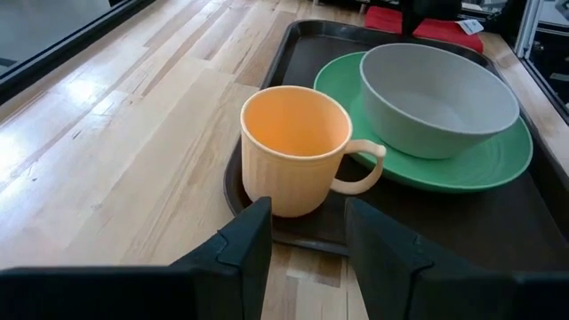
<question>Robot hand: nearer to the cup at (297,142) or to the plate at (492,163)?</question>
<answer>The cup</answer>
